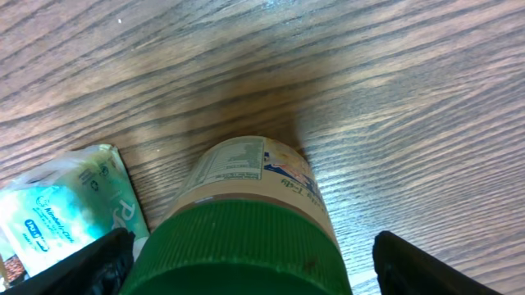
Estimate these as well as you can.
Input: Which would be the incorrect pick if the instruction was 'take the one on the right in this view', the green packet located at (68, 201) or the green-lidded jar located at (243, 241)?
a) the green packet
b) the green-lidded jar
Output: a
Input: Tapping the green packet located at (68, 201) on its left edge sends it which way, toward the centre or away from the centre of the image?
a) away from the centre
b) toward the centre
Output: b
